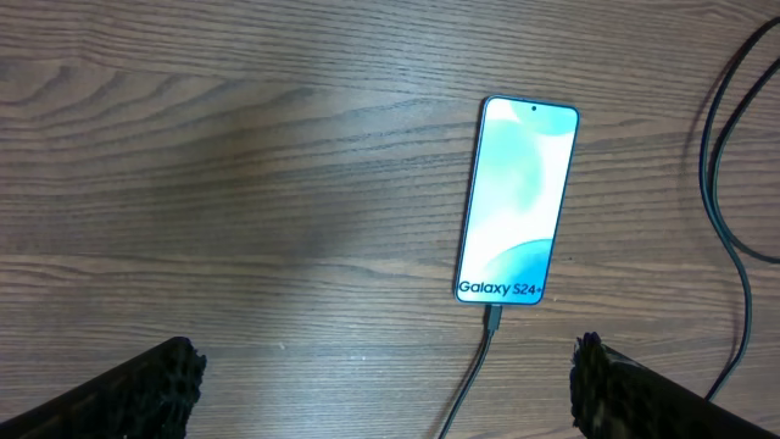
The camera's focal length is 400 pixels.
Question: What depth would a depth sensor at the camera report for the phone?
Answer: Around 29.0 cm.

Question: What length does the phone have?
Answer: Around 15.6 cm.

